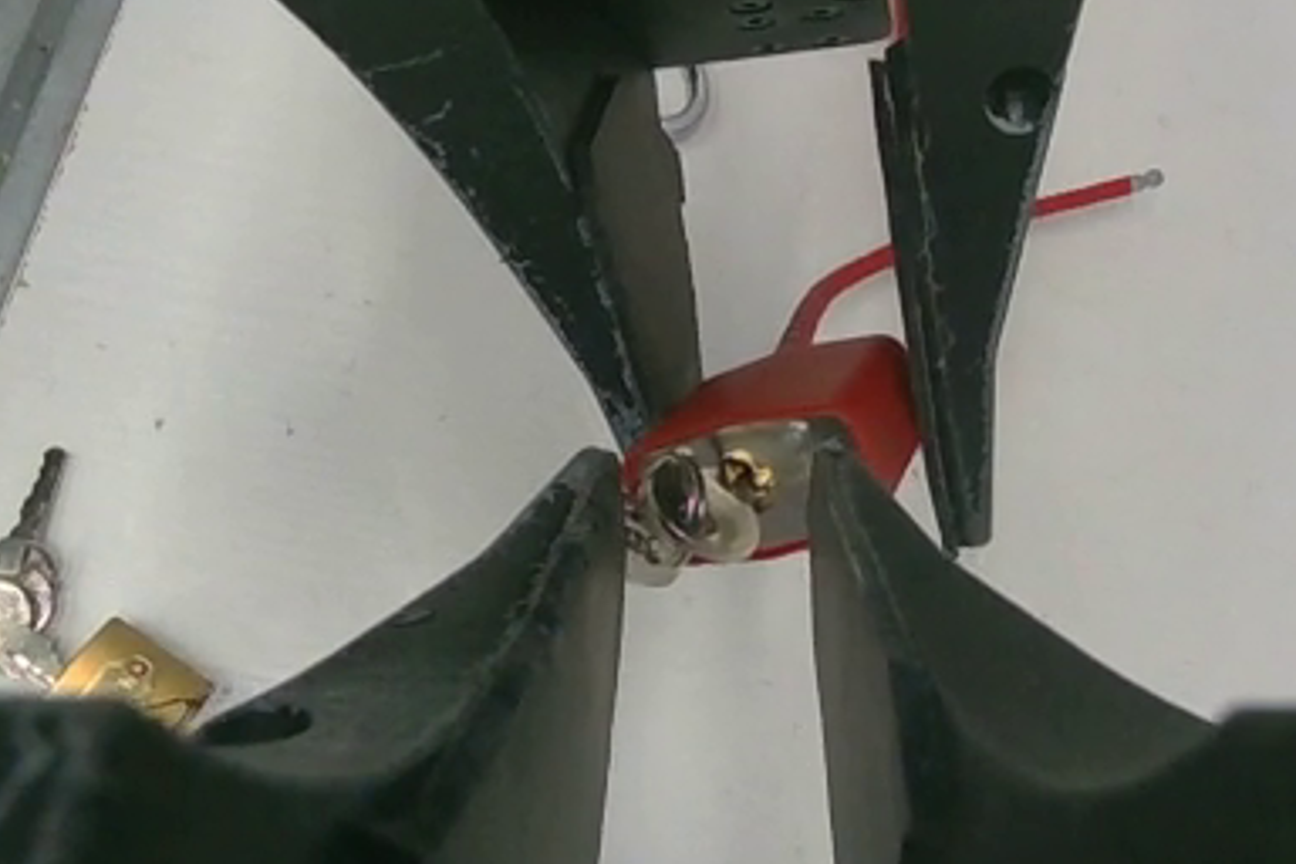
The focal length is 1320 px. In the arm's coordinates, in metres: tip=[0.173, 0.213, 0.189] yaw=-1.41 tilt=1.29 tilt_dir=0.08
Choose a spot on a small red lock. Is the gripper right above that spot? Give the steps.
Small red lock: at (730, 460)
Spot straight below the gripper: (688, 511)
Gap right in the image ≈ 0.005 m
Gap up in the image ≈ 0.006 m
Image right, in the arm's axes = (cos(yaw), sin(yaw)) = (cos(-1.41), sin(-1.41)) = (0.160, -0.987)
Image up, in the arm's axes = (-sin(yaw), cos(yaw)) = (0.987, 0.160)
Move = gap right × image right + gap up × image up = 0.005 × (0.160, -0.987) + 0.006 × (0.987, 0.160) = (0.007, -0.004) m
Target = tip + move = (0.173, 0.213) + (0.007, -0.004) = (0.180, 0.209) m
Distance to move = √(0.007² + (-0.004)²) = 0.008 m
Lined up (within 0.02 m)? 0.008 < 0.02, so yes
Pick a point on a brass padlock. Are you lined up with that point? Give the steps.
Brass padlock: at (123, 663)
Spot straight below the gripper: (688, 511)
Gap right in the image ≈ -0.084 m
Gap up in the image ≈ -0.002 m
Image right, in the arm's axes = (cos(yaw), sin(yaw)) = (cos(-1.41), sin(-1.41)) = (0.160, -0.987)
Image up, in the arm's axes = (-sin(yaw), cos(yaw)) = (0.987, 0.160)
Move = gap right × image right + gap up × image up = -0.084 × (0.160, -0.987) + (-0.002) × (0.987, 0.160) = (-0.015, 0.083) m
Target = tip + move = (0.173, 0.213) + (-0.015, 0.083) = (0.158, 0.296) m
Distance to move = √((-0.015)² + 0.083²) = 0.084 m
Lined up (within 0.02 m)? 0.084 ≥ 0.02, so no
